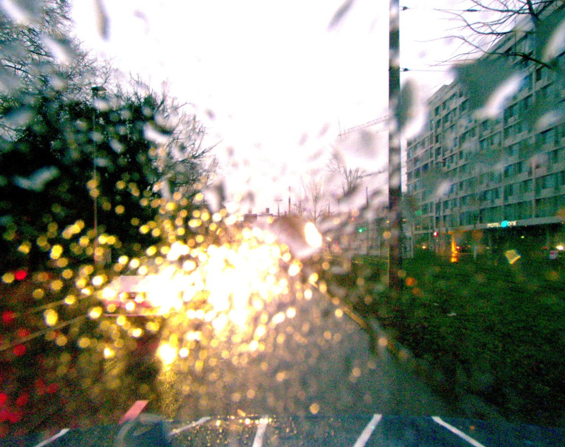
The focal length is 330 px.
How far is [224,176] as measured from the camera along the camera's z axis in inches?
1325

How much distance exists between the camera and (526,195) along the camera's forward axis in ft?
156

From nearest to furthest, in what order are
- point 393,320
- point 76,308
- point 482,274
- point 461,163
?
1. point 393,320
2. point 76,308
3. point 482,274
4. point 461,163

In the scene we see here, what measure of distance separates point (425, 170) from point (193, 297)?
83373mm

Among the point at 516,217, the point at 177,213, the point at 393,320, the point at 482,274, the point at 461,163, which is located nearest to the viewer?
the point at 393,320

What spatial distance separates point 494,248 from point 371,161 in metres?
54.0

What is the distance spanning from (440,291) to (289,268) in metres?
12.5

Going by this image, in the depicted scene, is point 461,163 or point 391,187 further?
point 461,163

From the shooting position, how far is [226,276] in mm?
23598

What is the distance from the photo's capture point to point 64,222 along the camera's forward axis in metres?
13.6

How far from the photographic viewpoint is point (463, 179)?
62587 millimetres

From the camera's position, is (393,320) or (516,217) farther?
(516,217)

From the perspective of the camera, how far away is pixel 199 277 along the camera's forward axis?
9326mm

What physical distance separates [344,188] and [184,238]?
952 inches

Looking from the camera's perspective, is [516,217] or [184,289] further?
[516,217]

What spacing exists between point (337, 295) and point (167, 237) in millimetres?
20517

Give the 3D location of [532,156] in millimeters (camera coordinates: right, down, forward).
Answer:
(33025, -8630, 46780)

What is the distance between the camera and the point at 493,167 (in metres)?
54.6

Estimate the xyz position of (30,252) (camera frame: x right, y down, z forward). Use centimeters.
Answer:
(-949, 111, 1201)

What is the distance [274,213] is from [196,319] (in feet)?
168

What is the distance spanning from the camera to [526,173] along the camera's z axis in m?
47.7

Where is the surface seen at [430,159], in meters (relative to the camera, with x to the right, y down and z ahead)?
(33.41, -14.32, 79.28)

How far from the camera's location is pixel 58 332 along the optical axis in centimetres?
670
